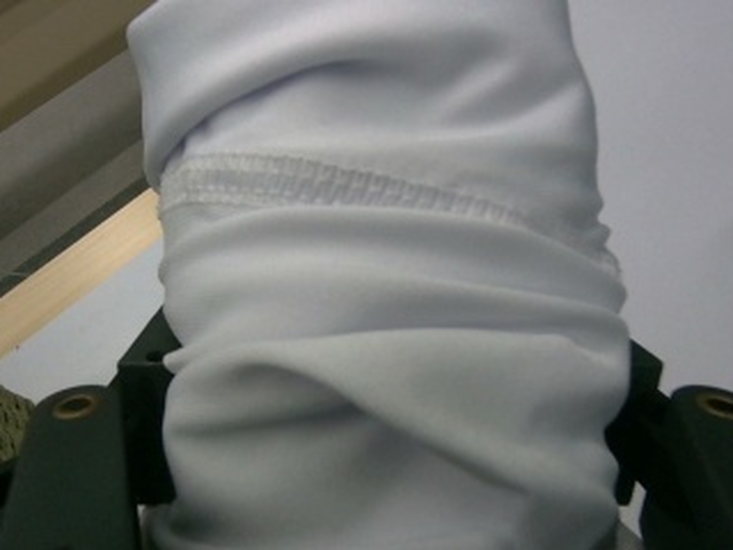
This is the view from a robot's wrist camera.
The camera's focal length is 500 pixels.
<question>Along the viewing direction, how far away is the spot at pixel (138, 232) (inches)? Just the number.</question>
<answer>18.0</answer>
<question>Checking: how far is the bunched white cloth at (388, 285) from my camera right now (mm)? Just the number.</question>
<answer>60</answer>
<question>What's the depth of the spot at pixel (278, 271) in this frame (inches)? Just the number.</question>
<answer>2.4</answer>
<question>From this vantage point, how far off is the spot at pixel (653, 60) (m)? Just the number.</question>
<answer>0.415</answer>
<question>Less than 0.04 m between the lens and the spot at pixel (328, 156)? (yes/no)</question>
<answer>no</answer>
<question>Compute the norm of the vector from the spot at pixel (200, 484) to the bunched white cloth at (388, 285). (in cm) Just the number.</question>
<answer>3.7</answer>
